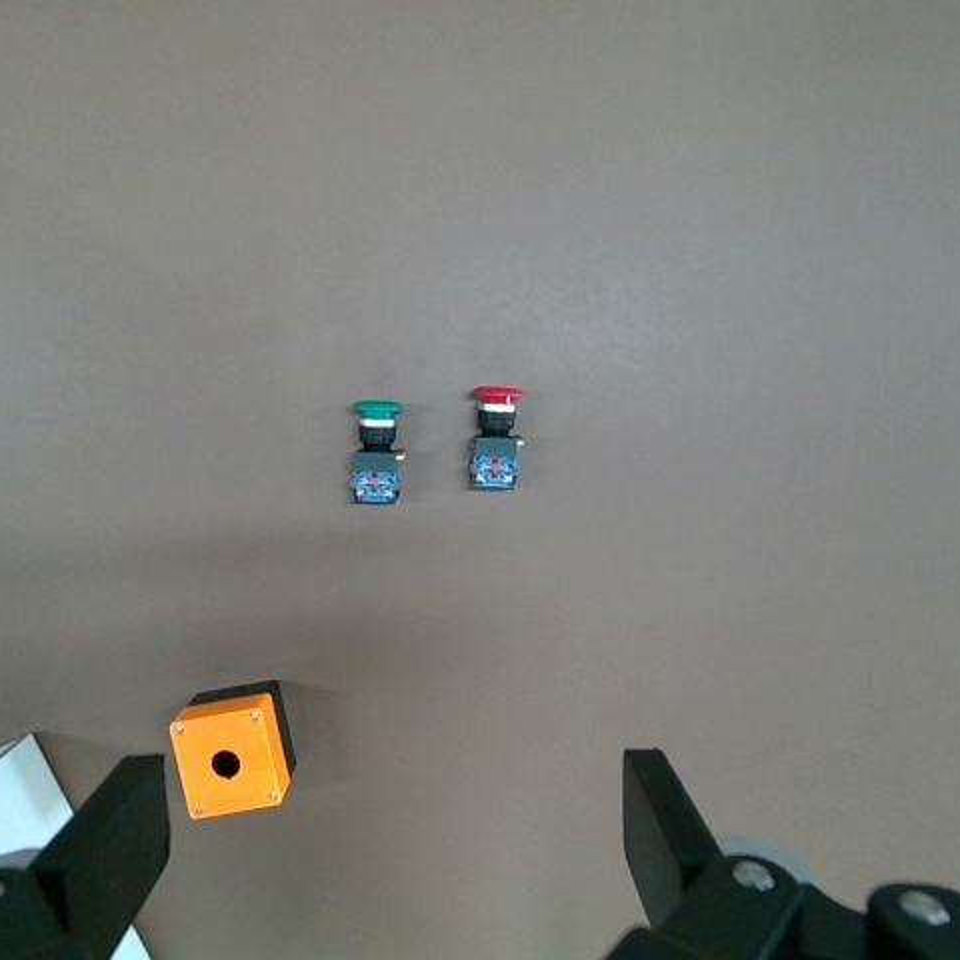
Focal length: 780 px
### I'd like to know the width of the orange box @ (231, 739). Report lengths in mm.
It measures about 85 millimeters.

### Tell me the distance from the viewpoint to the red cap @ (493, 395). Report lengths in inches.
It's 23.4 inches away.

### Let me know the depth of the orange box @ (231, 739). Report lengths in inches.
23.2 inches from the camera.

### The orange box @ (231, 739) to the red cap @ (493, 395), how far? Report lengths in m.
Close to 0.330 meters.

